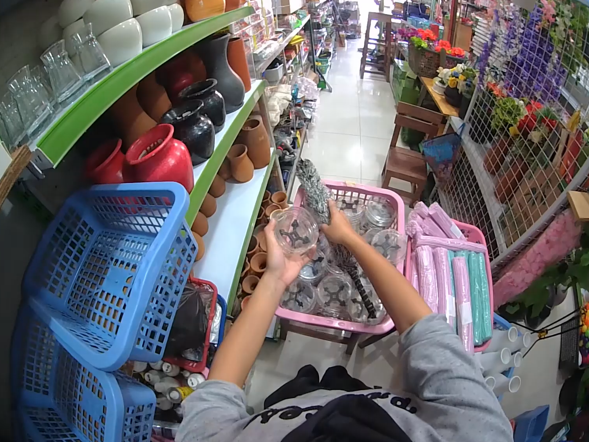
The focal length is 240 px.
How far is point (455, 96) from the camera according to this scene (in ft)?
4.096

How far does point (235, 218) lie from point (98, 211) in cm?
60.4

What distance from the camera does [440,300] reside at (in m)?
0.537

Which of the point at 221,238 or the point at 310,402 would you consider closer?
the point at 310,402

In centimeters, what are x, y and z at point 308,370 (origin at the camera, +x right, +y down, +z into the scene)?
(7.8, 81.4, 112.2)

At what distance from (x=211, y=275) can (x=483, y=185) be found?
1.333 m

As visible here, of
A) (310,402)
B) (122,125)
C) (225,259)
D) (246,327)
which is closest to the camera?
(310,402)

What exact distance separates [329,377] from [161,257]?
3.821 feet

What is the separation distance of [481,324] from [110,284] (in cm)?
95.3

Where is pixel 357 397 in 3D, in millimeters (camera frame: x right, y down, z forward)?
(80, 224, 235)

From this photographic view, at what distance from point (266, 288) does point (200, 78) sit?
0.664m

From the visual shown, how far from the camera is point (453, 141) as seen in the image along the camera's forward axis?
3.796ft

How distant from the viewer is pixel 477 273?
0.574 m

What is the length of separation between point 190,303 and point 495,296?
111.0 cm

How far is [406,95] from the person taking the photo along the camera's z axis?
214.1 centimetres

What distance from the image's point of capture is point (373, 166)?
1993 millimetres

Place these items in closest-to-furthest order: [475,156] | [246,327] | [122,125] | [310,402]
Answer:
[310,402]
[246,327]
[122,125]
[475,156]

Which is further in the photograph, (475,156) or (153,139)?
(475,156)

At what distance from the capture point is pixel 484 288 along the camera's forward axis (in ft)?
1.809

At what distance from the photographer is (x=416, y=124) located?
137.9 cm

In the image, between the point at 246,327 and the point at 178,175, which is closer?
the point at 246,327

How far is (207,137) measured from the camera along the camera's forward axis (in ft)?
1.855

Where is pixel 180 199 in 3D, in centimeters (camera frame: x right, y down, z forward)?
(-17.2, -3.3, 33.4)
